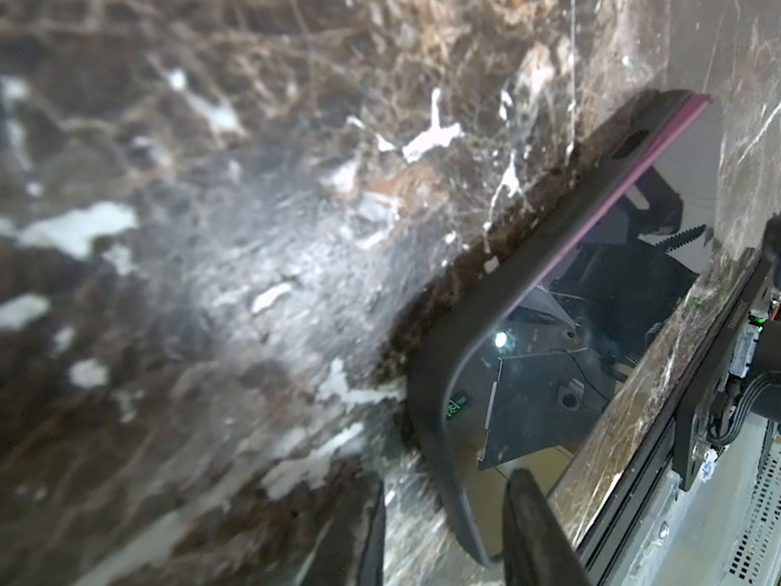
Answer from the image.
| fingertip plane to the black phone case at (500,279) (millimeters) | 27 |
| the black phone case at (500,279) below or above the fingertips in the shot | above |
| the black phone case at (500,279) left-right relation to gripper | right |
